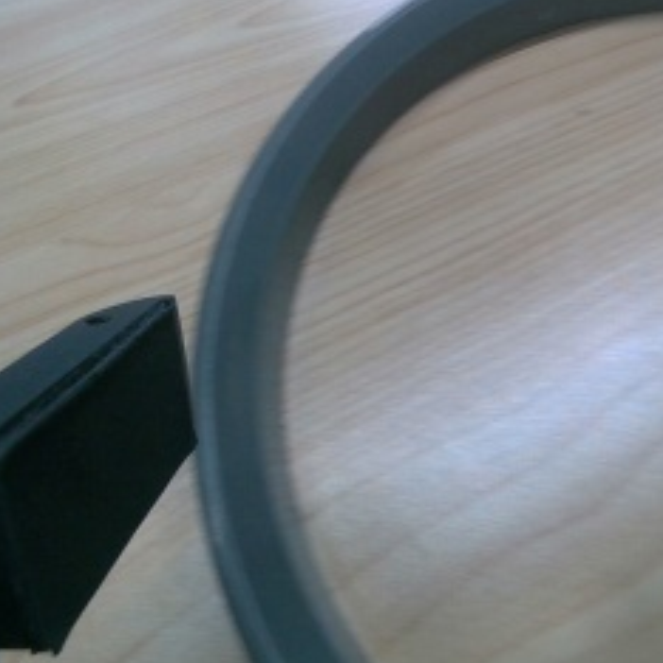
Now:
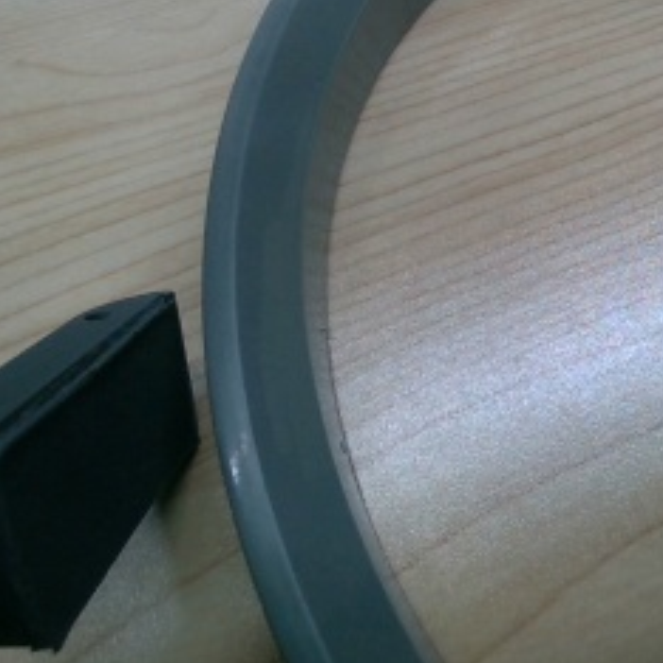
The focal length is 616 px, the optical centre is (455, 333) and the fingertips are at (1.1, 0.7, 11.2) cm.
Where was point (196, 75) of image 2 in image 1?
[190, 238]
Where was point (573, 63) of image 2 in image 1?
[462, 204]
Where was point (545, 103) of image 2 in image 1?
[441, 237]
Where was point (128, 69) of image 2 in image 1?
[142, 238]
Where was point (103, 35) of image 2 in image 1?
[123, 213]
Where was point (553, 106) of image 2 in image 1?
[447, 239]
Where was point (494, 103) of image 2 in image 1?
[403, 241]
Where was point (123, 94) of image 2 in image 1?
[139, 258]
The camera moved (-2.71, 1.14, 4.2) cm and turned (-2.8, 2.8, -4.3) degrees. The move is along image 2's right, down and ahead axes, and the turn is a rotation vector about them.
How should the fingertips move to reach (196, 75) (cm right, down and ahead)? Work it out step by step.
Same point in image 1: (190, 238)
Lens distortion: small
Without the rotation = (190, 238) rotated by (2.8, -2.8, 4.3) degrees = (160, 183)
Disparity in y = 183 − 75 = 108 px
Pixels from centre = 183 − 333 = -150 px
Depth = (focal length × move down − pixels from centre × move ahead) ÷ disparity = (616 × 1.14 − (-150) × 4.2) ÷ 108 = (702.24 − (-630)) ÷ 108 = 1332.24 ÷ 108 = 12.3 cm
Right of the camera = (x − centre x) × depth ÷ focal length = (196 − 455) × 12.3 ÷ 616 = -5.2 cm
Down from the camera = (y − centre y) × depth ÷ focal length = (75 − 333) × 12.3 ÷ 616 = -5.2 cm
From the fingertips = (right, down, depth) − fingertips = (-5.2, -5.2, 12.3) − (1.1, 0.7, 11.2) = (-6.3, -5.9, 1.1) cm
Would closing now pinch that exact spot? no
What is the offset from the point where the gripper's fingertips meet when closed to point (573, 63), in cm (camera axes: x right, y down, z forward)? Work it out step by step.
Same point in image 1: (462, 204)
Lens distortion: small
Without the rotation = (462, 204) rotated by (2.8, -2.8, 4.3) degrees = (443, 172)
Disparity in x = 443 − 573 = -130 px
Pixels from centre = 443 − 455 = -12 px
Depth = (focal length × move right − pixels from centre × move ahead) ÷ disparity = (616 × (-2.71) − (-12) × 4.2) ÷ (-130) = (-1669.36 − (-50.4)) ÷ (-130) = -1618.96 ÷ (-130) = 12.5 cm
Right of the camera = (x − centre x) × depth ÷ focal length = (573 − 455) × 12.5 ÷ 616 = 2.4 cm
Down from the camera = (y − centre y) × depth ÷ focal length = (63 − 333) × 12.5 ÷ 616 = -5.5 cm
From the fingertips = (right, down, depth) − fingertips = (2.4, -5.5, 12.5) − (1.1, 0.7, 11.2) = (1.3, -6.2, 1.3) cm
Would closing now pinch that exact spot? no
